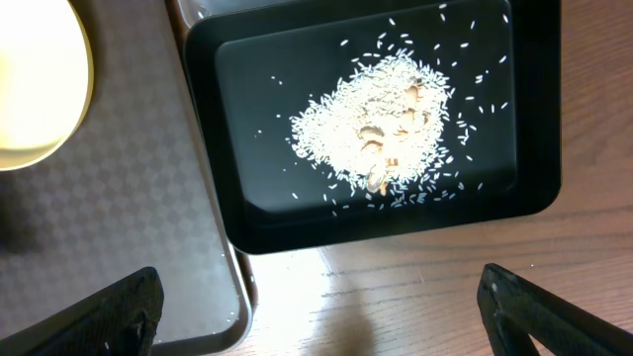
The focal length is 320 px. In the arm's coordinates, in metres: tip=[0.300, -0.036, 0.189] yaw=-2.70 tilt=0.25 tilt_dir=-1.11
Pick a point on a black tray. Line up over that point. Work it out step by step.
Black tray: pixel (275, 41)
Where the gripper would land: (315, 176)
Gap right in the image ≈ -0.034 m
Gap up in the image ≈ 0.117 m
Image right, in the arm's axes = (cos(yaw), sin(yaw)) = (cos(-2.70), sin(-2.70)) = (-0.904, -0.427)
Image up, in the arm's axes = (-sin(yaw), cos(yaw)) = (0.427, -0.904)
Move = gap right · image right + gap up · image up = -0.034 · (-0.904, -0.427) + 0.117 · (0.427, -0.904) = (0.081, -0.091) m
Goal = tip + move = (0.300, -0.036) + (0.081, -0.091) = (0.381, -0.127) m
Length of the move = √(0.081² + (-0.091)²) = 0.122 m
Lined up to begin with (within 0.02 m)? 0.122 ≥ 0.02, so no
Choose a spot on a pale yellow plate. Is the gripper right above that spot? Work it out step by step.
Pale yellow plate: pixel (46, 69)
Where the gripper would land: (315, 176)
Gap right in the image ≈ -0.233 m
Gap up in the image ≈ 0.095 m
Image right, in the arm's axes = (cos(yaw), sin(yaw)) = (cos(-2.70), sin(-2.70)) = (-0.904, -0.427)
Image up, in the arm's axes = (-sin(yaw), cos(yaw)) = (0.427, -0.904)
Move = gap right · image right + gap up · image up = -0.233 · (-0.904, -0.427) + 0.095 · (0.427, -0.904) = (0.251, 0.014) m
Goal = tip + move = (0.300, -0.036) + (0.251, 0.014) = (0.551, -0.022) m
Length of the move = √(0.251² + 0.014²) = 0.251 m
Lined up (within 0.02 m)? 0.251 ≥ 0.02, so no
